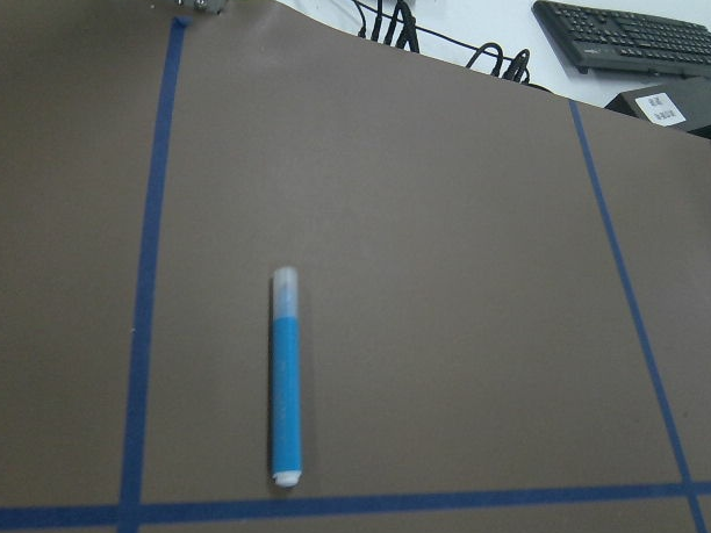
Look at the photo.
The camera is separated from the surface at (x=189, y=511) by 28 cm.
The distance from the camera to the surface at (x=151, y=472) is 28 cm.
Seen from the camera, the surface at (x=403, y=201) lies at a depth of 43 cm.
Of the surface at (x=474, y=16) and the surface at (x=242, y=27), the lower depth value goes to the surface at (x=242, y=27).
The surface at (x=4, y=512) has a depth from the camera of 25 cm.
The surface at (x=171, y=302) has a depth from the camera of 32 cm.
A string stretched from the surface at (x=4, y=512) to the surface at (x=189, y=511) would measure 8 cm.
